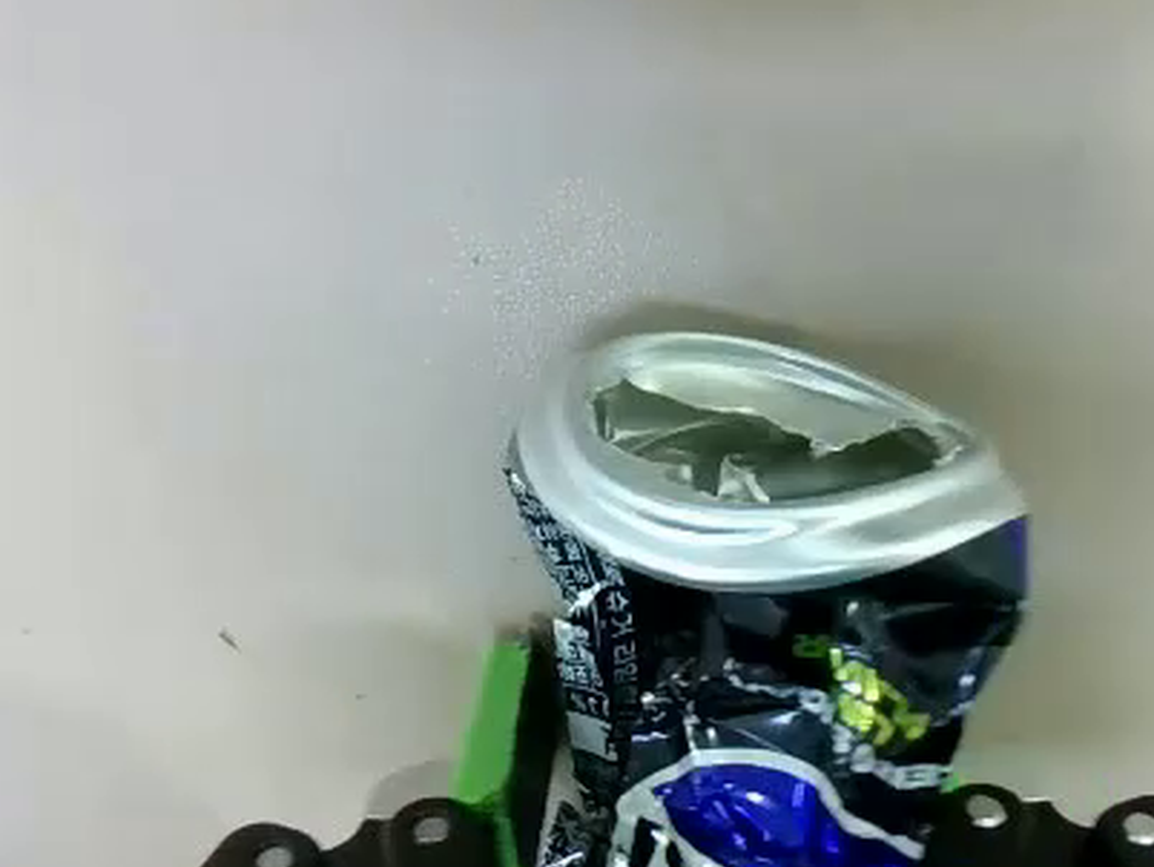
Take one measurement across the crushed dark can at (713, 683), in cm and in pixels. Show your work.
True size: about 5.1 cm
Endpoints: (560, 691), (987, 669)
Size in pixels = sqrt((987 - 560)^2 + (691 - 669)^2) = 428 px
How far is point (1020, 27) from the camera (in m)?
0.133
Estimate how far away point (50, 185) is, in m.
0.142
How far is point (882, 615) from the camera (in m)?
0.111
